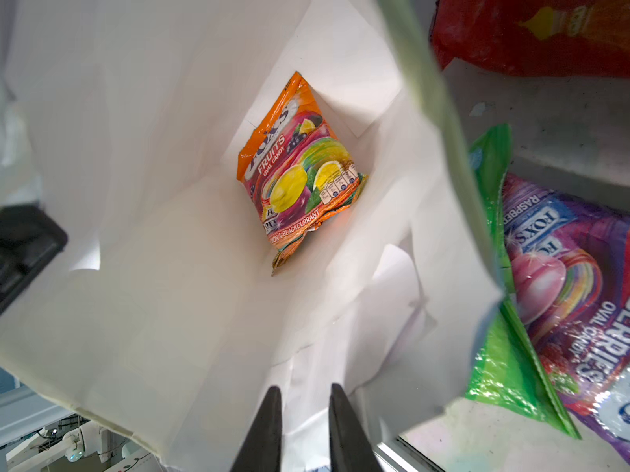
**Question:** Give the depth of the point at [605, 219] relative to the camera. Use cm. Digits only.
**Answer:** 17

**Question:** Give the depth of the point at [587, 83] relative to the camera. Use cm. Digits only.
**Answer:** 19

**Question:** Give the depth of the point at [349, 405] relative to the camera. Use cm. Digits only.
**Answer:** 8

**Question:** Give the depth of the point at [312, 190] relative to the camera. Use cm. Digits only.
**Answer:** 24

**Question:** Give the depth of the point at [561, 164] relative to the camera. Use cm. Digits only.
**Answer:** 20

**Question:** Give the depth of the point at [487, 428] relative to the camera. Use cm. Digits only.
**Answer:** 23

**Question:** what is distance of the point at [500, 75] to the camera
Use cm. Digits only.
**Answer:** 22

